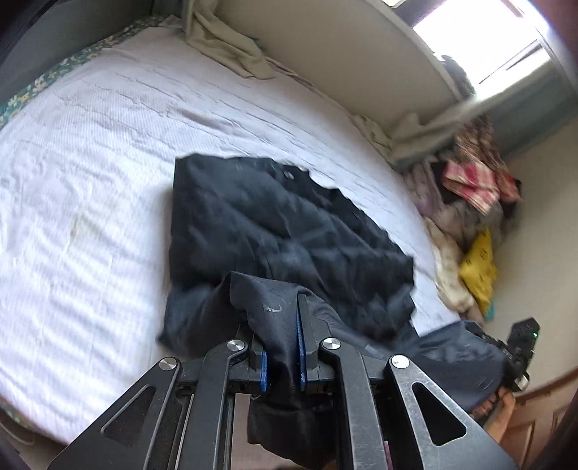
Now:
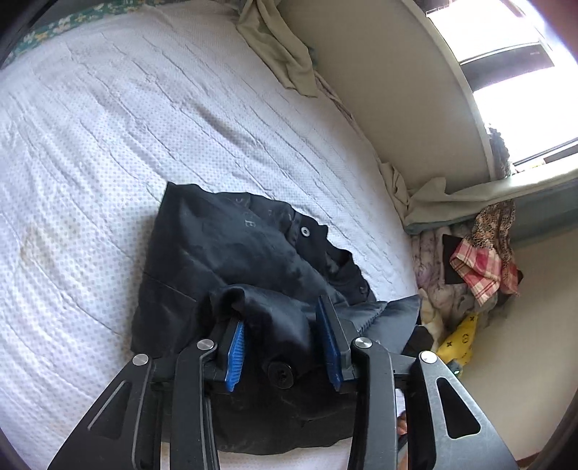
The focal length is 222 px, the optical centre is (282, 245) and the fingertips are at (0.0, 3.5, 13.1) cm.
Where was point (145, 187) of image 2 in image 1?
[159, 170]
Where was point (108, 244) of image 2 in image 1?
[142, 208]
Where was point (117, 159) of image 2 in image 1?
[133, 158]
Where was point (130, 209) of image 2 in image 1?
[153, 185]
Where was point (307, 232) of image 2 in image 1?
[291, 176]
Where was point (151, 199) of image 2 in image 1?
[166, 176]
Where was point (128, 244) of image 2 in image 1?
[157, 205]
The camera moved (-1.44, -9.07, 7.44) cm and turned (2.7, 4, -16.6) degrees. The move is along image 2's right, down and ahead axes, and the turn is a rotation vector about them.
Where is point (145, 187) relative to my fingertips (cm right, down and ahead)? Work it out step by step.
Match in image 1: (159, 170)
Lens distortion: too large to triangulate
Estimated depth ≈ 21.7 cm
Right of the camera ≈ -16.0 cm
Down from the camera ≈ -6.7 cm
From the fingertips = (right, down, depth) − fingertips = (-16.0, -6.7, 21.7) − (0.0, 3.5, 13.1) = (-16.0, -10.2, 8.6) cm
Between the fingers? no
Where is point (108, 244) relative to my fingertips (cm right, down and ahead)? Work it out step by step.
Match in image 1: (142, 208)
Lens distortion: too large to triangulate
Estimated depth ≈ 17.2 cm
Right of the camera ≈ -17.3 cm
Down from the camera ≈ -0.1 cm
From the fingertips = (right, down, depth) − fingertips = (-17.3, -0.1, 17.2) − (0.0, 3.5, 13.1) = (-17.3, -3.6, 4.1) cm
Between the fingers? no
